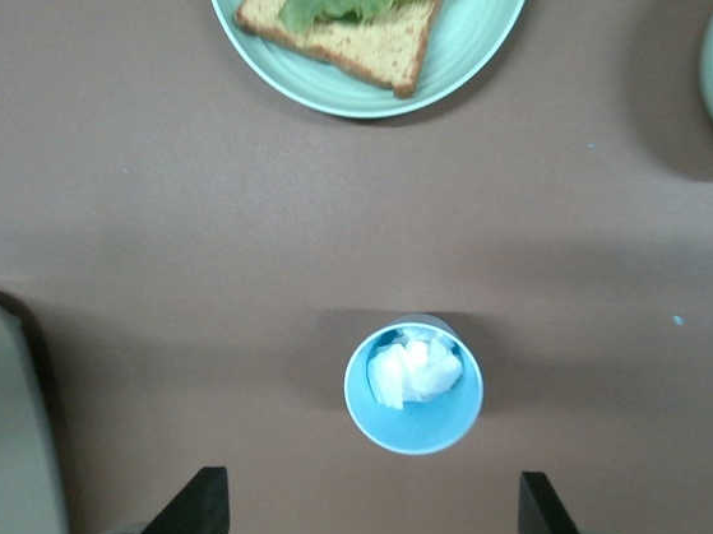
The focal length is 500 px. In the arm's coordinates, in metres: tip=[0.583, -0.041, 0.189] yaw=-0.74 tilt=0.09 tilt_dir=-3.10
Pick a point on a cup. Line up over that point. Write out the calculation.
Cup: pixel (422, 427)
Going straight down, the gripper lands at: (405, 372)
Error right in the image ≈ 0.011 m
Error up in the image ≈ -0.030 m
Image right, in the arm's axes = (cos(yaw), sin(yaw)) = (cos(-0.74), sin(-0.74)) = (0.738, -0.674)
Image up, in the arm's axes = (-sin(yaw), cos(yaw)) = (0.674, 0.738)
Move = error right × image right + error up × image up = 0.011 × (0.738, -0.674) + (-0.030) × (0.674, 0.738) = (-0.012, -0.030) m
New position = tip + move = (0.583, -0.041) + (-0.012, -0.030) = (0.571, -0.071) m
Distance to move = √((-0.012)² + (-0.030)²) = 0.032 m
Lined up to begin with (within 0.02 m)? 0.032 ≥ 0.02, so no
